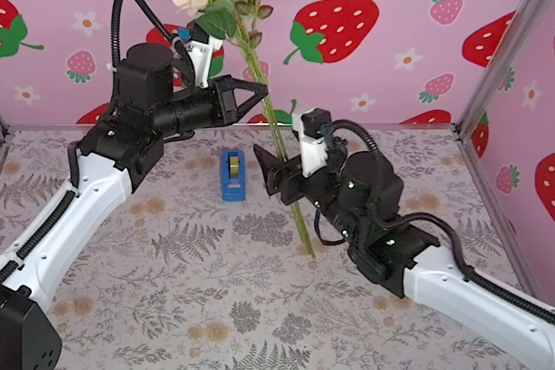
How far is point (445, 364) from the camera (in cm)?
86.4
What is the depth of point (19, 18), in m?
1.038
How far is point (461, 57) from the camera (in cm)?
112.7
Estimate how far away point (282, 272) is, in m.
0.981
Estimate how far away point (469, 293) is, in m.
0.517
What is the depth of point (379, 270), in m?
0.590
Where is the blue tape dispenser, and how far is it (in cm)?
(234, 162), 108.5 cm
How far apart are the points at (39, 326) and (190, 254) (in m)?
0.549
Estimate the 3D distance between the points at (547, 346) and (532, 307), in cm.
4.4
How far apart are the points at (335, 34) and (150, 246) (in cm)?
60.6
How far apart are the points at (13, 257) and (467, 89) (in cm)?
112.3
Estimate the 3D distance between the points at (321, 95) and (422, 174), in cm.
30.2
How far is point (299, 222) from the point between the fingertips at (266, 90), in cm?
22.4
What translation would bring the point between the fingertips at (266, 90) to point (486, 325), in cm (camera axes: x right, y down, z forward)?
20.1, 27.7, -21.1
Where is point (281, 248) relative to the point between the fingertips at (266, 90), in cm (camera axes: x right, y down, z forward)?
6.9, 27.4, 30.3
